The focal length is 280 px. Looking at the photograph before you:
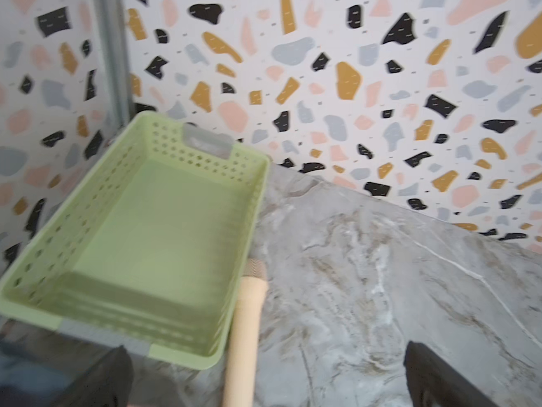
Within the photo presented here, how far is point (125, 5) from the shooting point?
404 millimetres

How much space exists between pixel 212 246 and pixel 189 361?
0.177 meters

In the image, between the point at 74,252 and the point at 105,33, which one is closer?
the point at 74,252

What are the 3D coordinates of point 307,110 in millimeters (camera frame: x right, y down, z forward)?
(65, -152, 492)

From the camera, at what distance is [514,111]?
0.448 meters

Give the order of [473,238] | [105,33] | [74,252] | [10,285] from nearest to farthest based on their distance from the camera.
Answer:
[10,285] → [74,252] → [105,33] → [473,238]

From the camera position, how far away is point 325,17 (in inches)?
15.23

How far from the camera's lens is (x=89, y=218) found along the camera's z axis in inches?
13.79

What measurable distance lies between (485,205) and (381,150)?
0.270m

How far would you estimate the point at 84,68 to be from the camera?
40.5 cm

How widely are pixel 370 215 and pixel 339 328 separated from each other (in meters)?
0.231

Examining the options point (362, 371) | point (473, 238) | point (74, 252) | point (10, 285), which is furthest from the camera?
point (473, 238)

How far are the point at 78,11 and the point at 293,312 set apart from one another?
473 millimetres

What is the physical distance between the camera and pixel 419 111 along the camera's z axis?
0.468m

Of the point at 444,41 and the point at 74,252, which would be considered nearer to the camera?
the point at 74,252

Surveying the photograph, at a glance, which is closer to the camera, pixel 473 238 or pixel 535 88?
pixel 535 88

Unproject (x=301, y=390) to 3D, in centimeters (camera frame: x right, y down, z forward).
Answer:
(3.8, 21.4, 34.1)

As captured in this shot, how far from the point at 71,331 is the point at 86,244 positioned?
0.146 m

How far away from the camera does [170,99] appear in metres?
0.507

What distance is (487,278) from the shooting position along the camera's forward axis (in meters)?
0.543

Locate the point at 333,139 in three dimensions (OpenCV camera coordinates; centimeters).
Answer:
(11.9, -11.2, 52.9)

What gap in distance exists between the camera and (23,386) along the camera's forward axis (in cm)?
21.3

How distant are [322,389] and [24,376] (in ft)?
0.997
